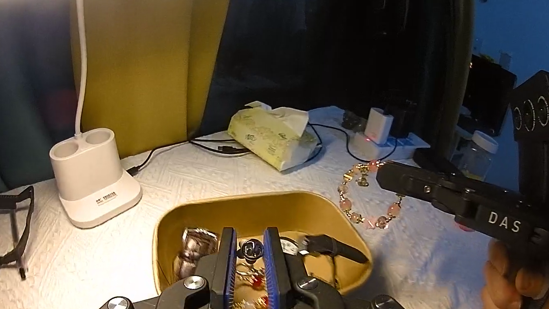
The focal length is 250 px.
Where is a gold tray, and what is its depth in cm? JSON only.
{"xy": [333, 215], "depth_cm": 22.6}
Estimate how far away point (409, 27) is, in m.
0.728
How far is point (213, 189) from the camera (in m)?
0.324
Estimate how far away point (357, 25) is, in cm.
77.3
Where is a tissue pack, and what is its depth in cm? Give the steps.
Pixel: (272, 137)
Edge pixels: (258, 157), (293, 108)
Span in pixels = sqrt((293 - 258)**2 + (157 - 108)**2) = 60 px
Physical span ~ 9.0 cm
Distance = focal length * physical span / span in pixels = 250 * 9.0 / 60 = 37.5 cm
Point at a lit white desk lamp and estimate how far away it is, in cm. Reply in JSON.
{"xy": [93, 183], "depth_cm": 26.4}
